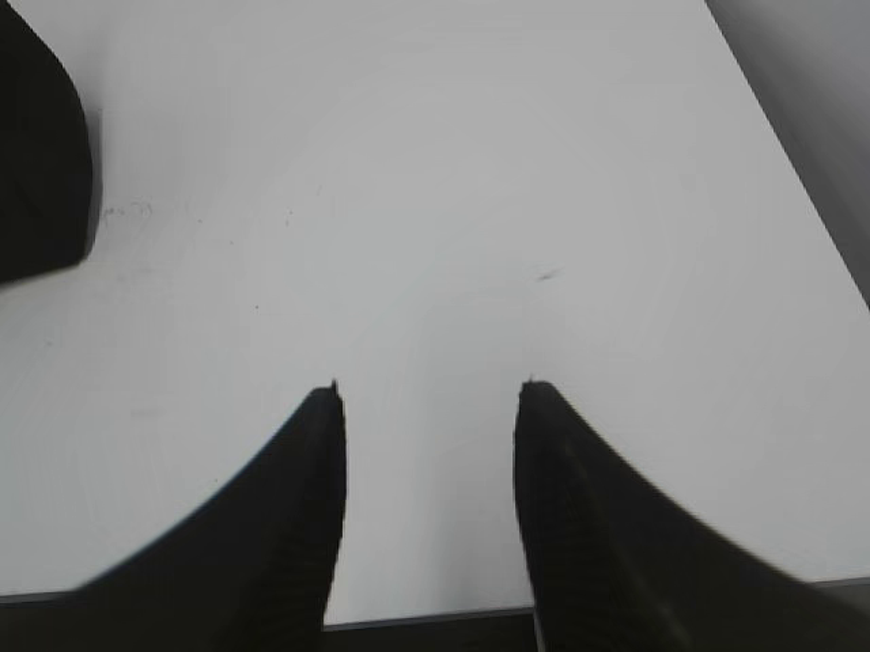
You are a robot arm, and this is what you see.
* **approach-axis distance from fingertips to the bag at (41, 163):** 0.293 meters
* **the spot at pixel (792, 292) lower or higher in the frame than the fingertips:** Higher
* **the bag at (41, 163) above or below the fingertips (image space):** Above
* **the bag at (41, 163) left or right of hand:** Left
